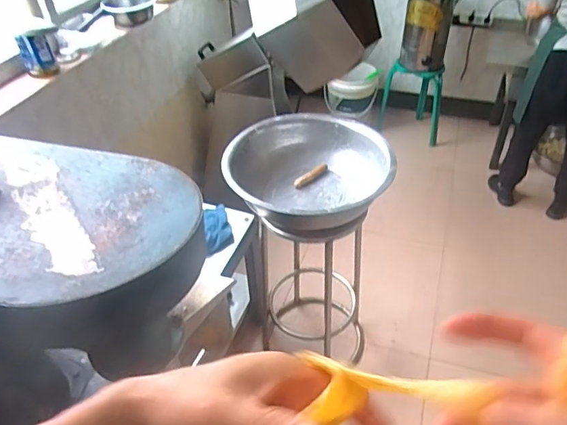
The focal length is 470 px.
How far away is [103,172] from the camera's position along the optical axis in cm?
65.4

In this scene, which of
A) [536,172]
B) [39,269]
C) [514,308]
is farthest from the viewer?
[536,172]

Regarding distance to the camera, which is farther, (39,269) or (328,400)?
(39,269)

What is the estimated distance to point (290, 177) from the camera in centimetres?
135.9

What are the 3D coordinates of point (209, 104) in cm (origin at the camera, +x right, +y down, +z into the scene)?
(-32.4, -47.7, 211.0)

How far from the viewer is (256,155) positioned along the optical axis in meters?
1.336

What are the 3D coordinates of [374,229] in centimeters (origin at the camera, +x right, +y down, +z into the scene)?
(43.2, 8.1, 220.5)

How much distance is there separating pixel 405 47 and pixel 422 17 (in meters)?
0.179

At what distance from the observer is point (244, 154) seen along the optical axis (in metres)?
1.323

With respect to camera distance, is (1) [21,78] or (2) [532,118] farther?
(2) [532,118]

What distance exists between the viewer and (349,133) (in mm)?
1366

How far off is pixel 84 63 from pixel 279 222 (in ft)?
2.527

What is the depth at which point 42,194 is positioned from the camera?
2.002 feet

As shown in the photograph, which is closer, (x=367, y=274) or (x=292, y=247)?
(x=292, y=247)

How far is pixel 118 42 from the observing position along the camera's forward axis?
1566 mm

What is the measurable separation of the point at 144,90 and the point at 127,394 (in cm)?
161.4

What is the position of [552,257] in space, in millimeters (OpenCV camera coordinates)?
(1263, 212, 2139)

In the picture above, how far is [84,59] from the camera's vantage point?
4.755 ft

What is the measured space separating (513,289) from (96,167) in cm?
188.2

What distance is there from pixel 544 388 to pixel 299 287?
5.422 ft

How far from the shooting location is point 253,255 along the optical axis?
1.585m

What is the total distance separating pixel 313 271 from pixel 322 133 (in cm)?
60.8

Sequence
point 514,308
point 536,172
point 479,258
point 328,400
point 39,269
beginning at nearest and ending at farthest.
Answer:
1. point 328,400
2. point 39,269
3. point 514,308
4. point 479,258
5. point 536,172
